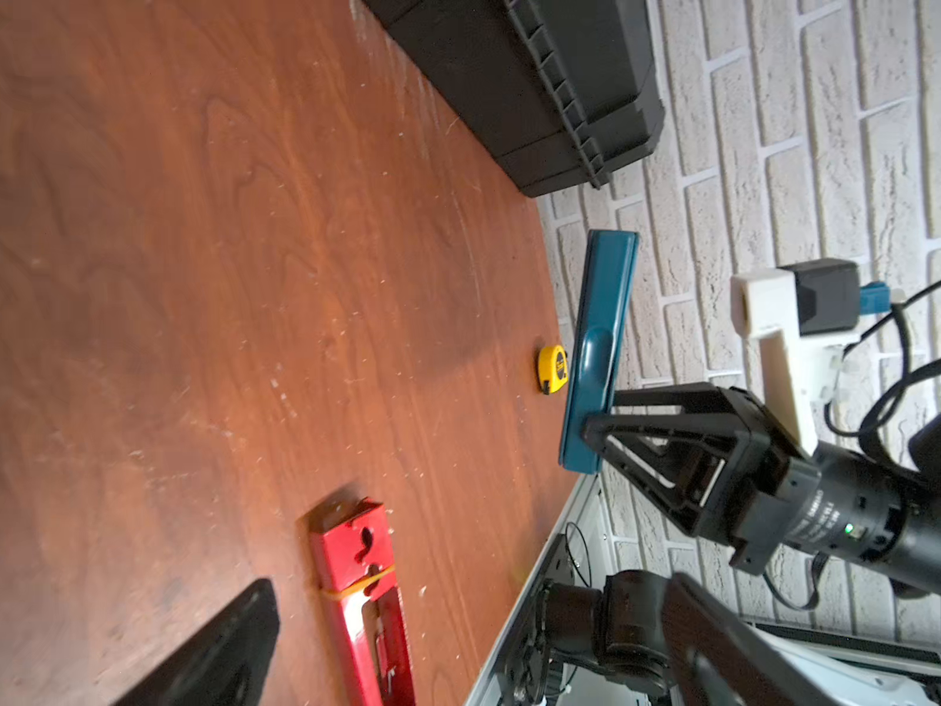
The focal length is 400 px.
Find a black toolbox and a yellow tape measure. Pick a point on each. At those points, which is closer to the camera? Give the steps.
Black toolbox: pixel (544, 69), depth: about 34.7 cm
Yellow tape measure: pixel (551, 356), depth: about 50.9 cm
Comparison: 34.7 < 50.9
Answer: black toolbox
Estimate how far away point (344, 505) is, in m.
0.239
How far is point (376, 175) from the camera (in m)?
0.299
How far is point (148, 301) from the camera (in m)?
0.167
